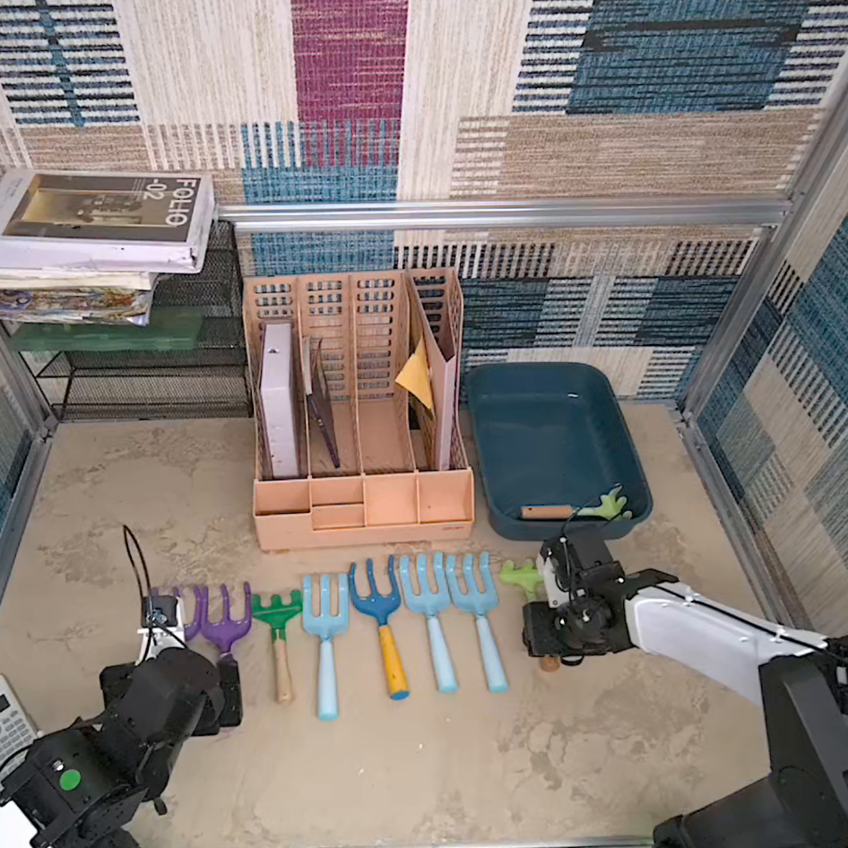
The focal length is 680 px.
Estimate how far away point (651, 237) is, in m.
1.025
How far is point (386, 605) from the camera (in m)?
0.987
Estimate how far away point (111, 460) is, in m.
1.181
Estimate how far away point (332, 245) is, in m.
1.028
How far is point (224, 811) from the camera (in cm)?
81.4
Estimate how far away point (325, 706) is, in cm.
87.6
